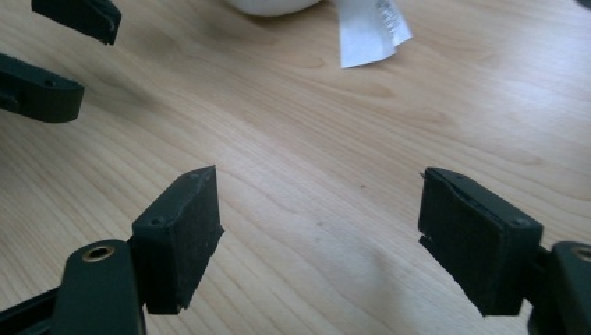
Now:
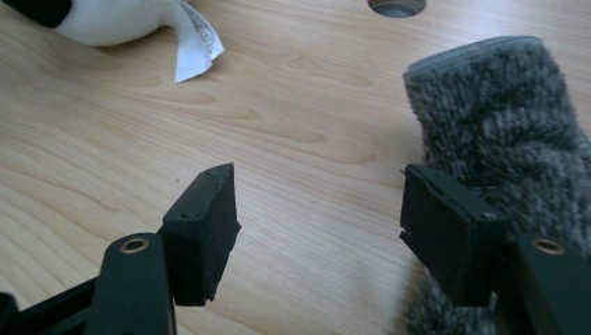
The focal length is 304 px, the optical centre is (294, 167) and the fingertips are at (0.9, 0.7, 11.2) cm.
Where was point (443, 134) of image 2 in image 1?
out of view
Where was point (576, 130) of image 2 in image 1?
out of view
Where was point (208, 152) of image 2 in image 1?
[395, 158]
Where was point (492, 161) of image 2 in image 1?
out of view
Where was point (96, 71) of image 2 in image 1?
[248, 44]
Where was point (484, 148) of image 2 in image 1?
out of view
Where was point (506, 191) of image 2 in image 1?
out of view
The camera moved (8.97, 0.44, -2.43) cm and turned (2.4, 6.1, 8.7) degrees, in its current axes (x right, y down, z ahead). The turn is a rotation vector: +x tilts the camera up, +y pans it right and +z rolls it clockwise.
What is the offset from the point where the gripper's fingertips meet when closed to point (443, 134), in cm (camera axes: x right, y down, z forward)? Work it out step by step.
Match in image 1: out of view, so can't triangulate
Estimated depth: about 13.7 cm
Right of the camera = (x - centre x) * depth / focal length = (443 - 294) * 13.7 / 304 = 6.7 cm
Down from the camera = (y - centre y) * depth / focal length = (134 - 167) * 13.7 / 304 = -1.5 cm
Offset = (right, down, depth) - fingertips = (6.7, -1.5, 13.7) - (0.9, 0.7, 11.2) = (5.8, -2.2, 2.5) cm
Between the fingers? no
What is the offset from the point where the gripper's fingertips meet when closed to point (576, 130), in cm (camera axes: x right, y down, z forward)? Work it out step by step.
Match in image 1: out of view, so can't triangulate
Estimated depth: about 12.1 cm
Right of the camera = (x - centre x) * depth / focal length = (576 - 294) * 12.1 / 304 = 11.2 cm
Down from the camera = (y - centre y) * depth / focal length = (130 - 167) * 12.1 / 304 = -1.5 cm
Offset = (right, down, depth) - fingertips = (11.2, -1.5, 12.1) - (0.9, 0.7, 11.2) = (10.3, -2.2, 0.9) cm
Between the fingers? no
